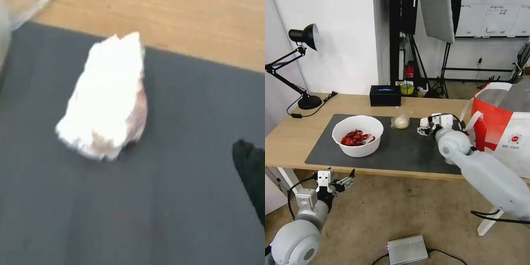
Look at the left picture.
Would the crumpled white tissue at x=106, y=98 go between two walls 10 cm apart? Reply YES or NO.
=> YES.
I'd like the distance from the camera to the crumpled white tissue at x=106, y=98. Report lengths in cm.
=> 20.8 cm.
